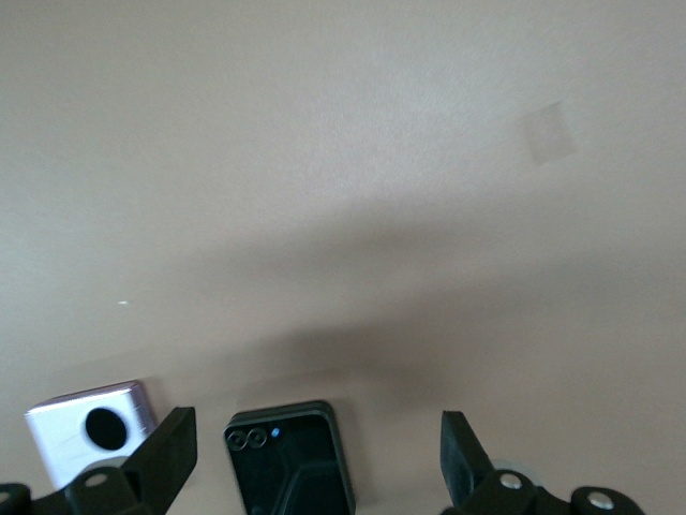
pointing at the lavender phone seen at column 92, row 430: required horizontal and vertical move
Give it in cm. No need to be exact.
Answer: left by 16 centimetres and down by 6 centimetres
What depth does the camera see the lavender phone seen at column 92, row 430 at? Give it in cm. No need to be exact.
Answer: roughly 27 centimetres
From the wrist camera, does the flip phone seen at column 289, row 459 show up left or right of the gripper?
Answer: left
Robot, how far forward along the gripper's axis is the flip phone seen at column 289, row 459 from your fingertips? Give it in cm. No need to be exact.
Answer: roughly 9 centimetres
From the wrist camera's point of view, how high or low is the flip phone seen at column 289, row 459 relative to the gripper's aim? Give it in cm. No need to be exact.
Answer: down by 7 centimetres
